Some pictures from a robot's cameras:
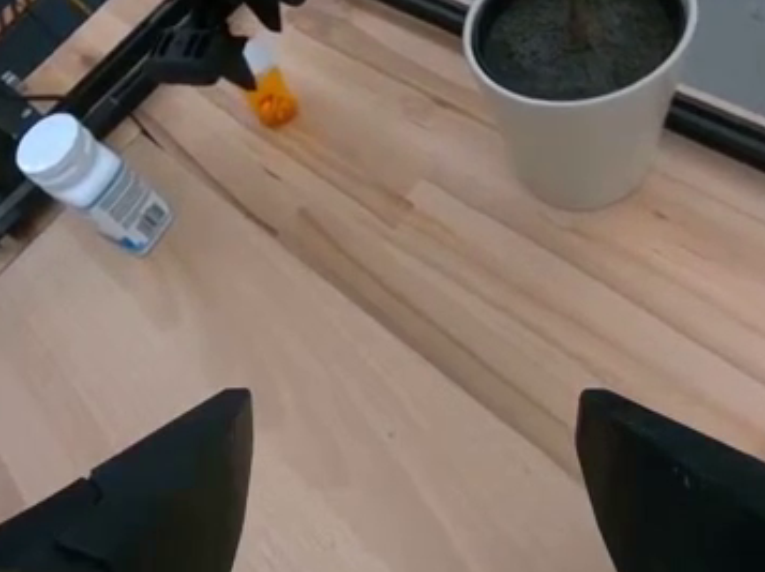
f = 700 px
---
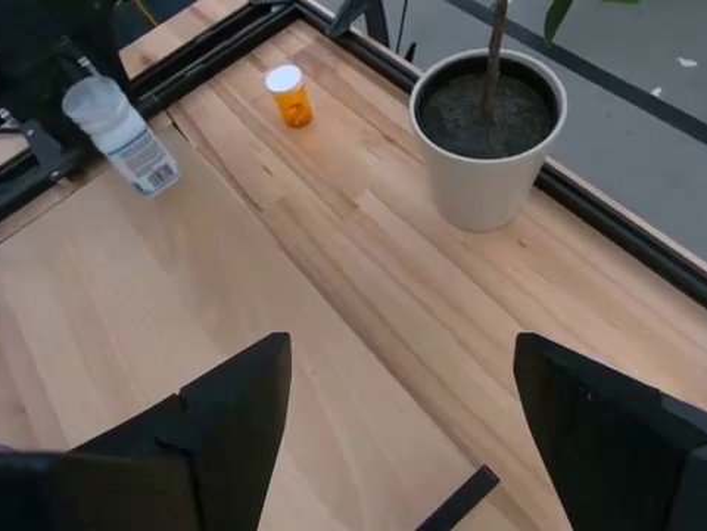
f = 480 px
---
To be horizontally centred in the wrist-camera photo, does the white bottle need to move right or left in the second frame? right
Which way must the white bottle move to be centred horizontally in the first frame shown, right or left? right
